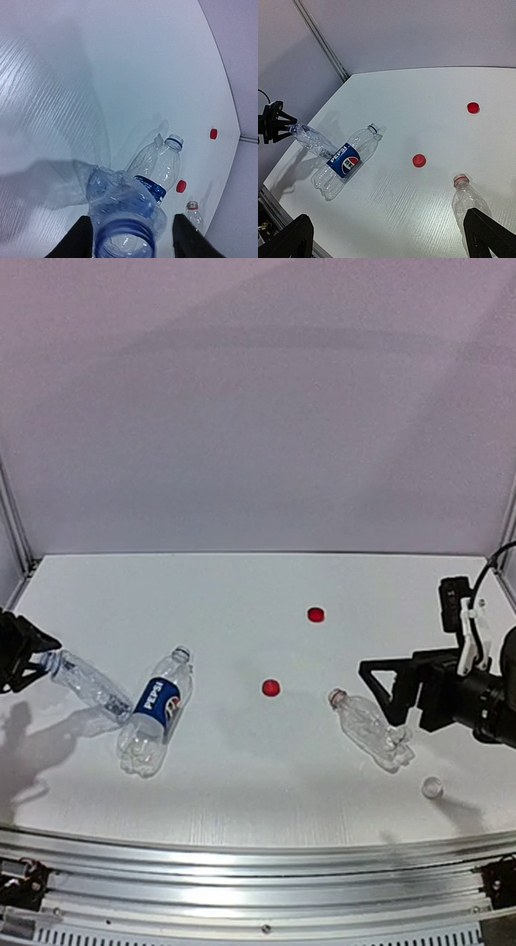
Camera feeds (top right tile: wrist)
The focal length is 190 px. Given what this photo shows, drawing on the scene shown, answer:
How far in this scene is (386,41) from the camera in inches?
27.81

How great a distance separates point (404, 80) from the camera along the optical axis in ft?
2.308

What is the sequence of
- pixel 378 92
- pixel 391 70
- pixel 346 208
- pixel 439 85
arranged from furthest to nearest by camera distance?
pixel 391 70
pixel 378 92
pixel 439 85
pixel 346 208

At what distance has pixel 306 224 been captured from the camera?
86 millimetres

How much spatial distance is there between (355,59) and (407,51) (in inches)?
11.82

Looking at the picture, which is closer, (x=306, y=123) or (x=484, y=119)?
(x=484, y=119)

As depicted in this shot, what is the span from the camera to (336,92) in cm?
90.2

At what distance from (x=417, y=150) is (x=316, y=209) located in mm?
314

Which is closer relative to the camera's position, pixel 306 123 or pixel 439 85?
pixel 439 85

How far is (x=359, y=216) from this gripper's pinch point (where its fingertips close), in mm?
337

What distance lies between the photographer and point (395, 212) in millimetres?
366

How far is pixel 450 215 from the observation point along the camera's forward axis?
1.030ft

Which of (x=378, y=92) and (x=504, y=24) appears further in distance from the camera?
(x=378, y=92)

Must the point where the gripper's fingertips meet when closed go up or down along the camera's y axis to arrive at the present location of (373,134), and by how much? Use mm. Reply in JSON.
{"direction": "up", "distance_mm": 37}

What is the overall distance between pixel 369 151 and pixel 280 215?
0.362m

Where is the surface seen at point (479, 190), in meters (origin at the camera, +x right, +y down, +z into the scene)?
(0.182, 0.119, 0.319)

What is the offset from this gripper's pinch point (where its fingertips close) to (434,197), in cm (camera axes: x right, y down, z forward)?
(10.0, 8.8, 26.0)

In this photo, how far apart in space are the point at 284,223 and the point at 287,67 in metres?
0.632

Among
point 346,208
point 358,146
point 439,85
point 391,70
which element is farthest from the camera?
point 391,70

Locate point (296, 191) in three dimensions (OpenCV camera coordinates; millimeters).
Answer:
(-291, 203, 525)

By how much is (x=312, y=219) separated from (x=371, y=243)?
7.58 inches

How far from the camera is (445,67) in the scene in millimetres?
648

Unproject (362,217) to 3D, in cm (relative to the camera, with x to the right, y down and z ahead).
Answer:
(-5.3, 20.1, 38.5)

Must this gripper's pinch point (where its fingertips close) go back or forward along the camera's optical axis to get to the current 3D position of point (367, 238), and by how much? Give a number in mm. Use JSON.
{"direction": "forward", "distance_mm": 250}

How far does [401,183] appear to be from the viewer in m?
0.409

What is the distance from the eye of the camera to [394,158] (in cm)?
46.8

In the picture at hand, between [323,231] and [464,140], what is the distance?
0.406 metres
